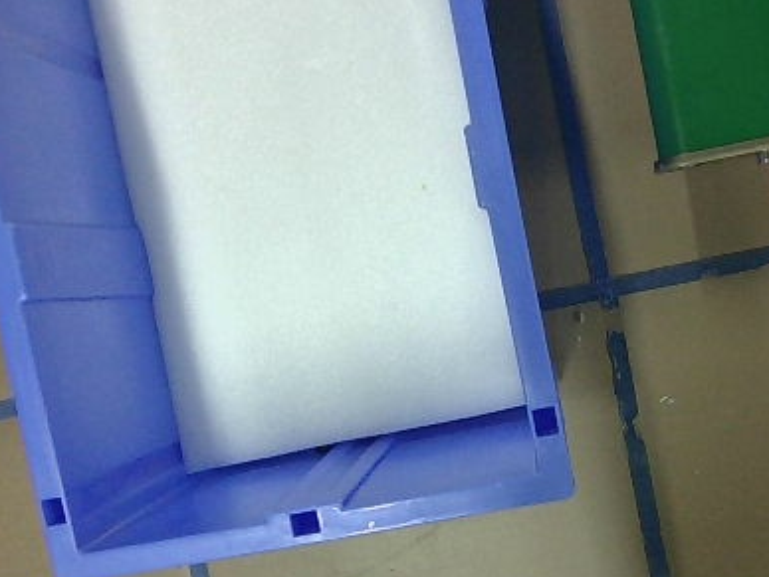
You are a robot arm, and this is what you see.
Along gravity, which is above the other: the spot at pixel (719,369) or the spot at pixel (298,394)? spot at pixel (298,394)
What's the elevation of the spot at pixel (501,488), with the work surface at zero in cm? 13.6
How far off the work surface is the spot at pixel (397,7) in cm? 3.3
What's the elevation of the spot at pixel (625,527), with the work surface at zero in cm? 0.0
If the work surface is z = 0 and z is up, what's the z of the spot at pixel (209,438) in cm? 4.0
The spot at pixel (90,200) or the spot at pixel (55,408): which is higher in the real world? spot at pixel (55,408)
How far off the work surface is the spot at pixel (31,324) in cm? 13.3
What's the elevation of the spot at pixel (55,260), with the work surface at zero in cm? 11.0
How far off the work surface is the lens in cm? 46.2
